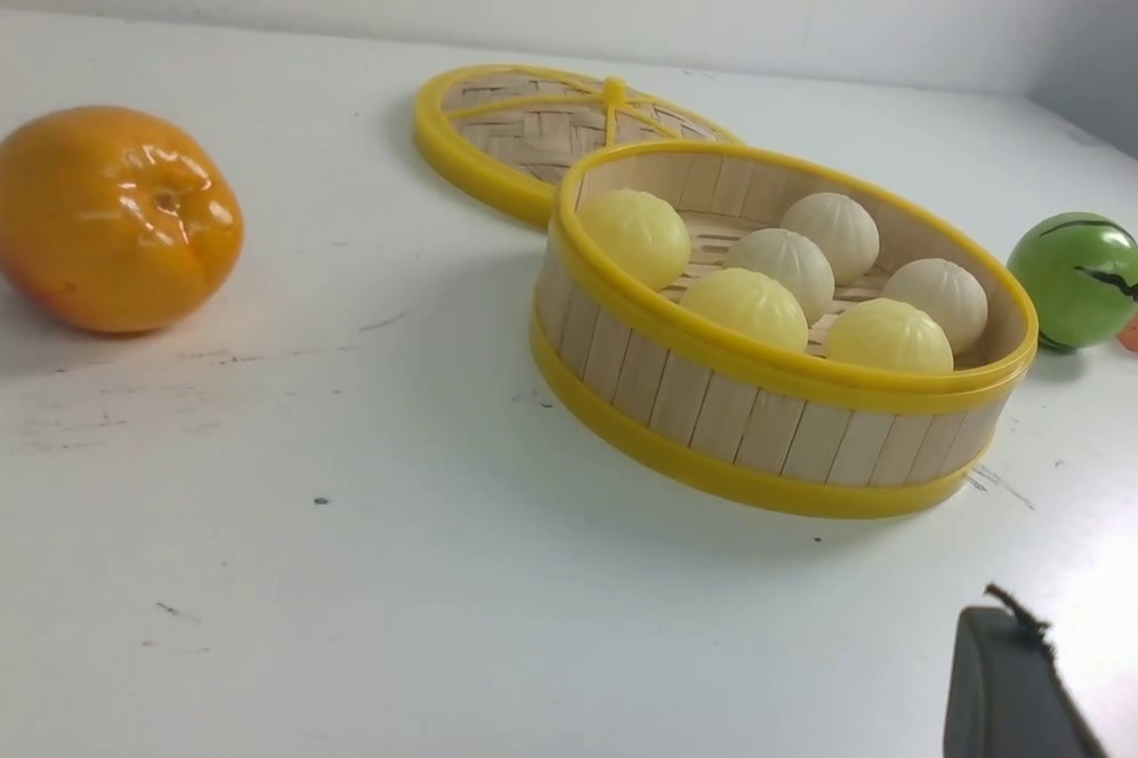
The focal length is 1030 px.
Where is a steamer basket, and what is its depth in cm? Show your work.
Position in the image: (796, 432)
Edges: (546, 256), (1002, 408)
Apparent size = sqrt((1002 - 546)**2 + (408 - 256)**2) = 481 px
Actual size ~ 19.7 cm
Distance = focal length * actual size / apparent size = 1030 * 19.7 / 481 = 42.2 cm
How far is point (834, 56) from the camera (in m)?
0.95
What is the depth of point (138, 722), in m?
0.26
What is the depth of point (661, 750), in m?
0.30
